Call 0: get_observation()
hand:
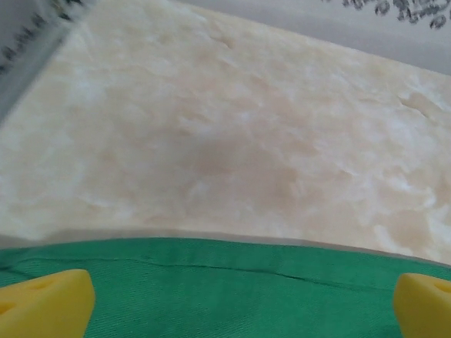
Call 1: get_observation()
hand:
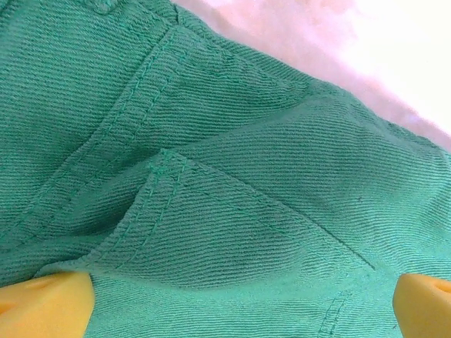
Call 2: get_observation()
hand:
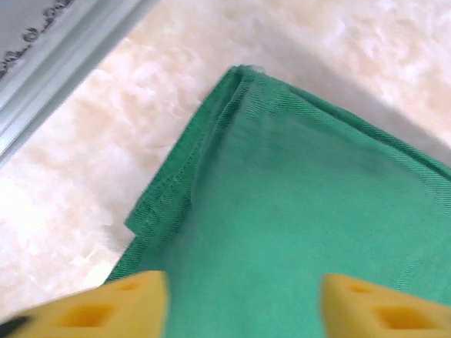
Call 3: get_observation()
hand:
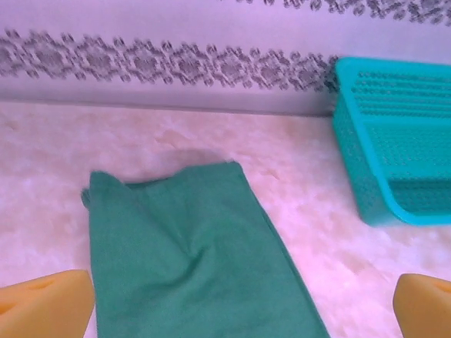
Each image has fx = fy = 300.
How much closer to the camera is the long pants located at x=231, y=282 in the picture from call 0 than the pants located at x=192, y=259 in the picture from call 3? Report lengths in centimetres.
13.8
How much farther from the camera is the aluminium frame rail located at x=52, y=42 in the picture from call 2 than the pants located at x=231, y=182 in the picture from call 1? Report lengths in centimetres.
11.5
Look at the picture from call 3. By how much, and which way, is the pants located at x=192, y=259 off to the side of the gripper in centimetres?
left: 5.7
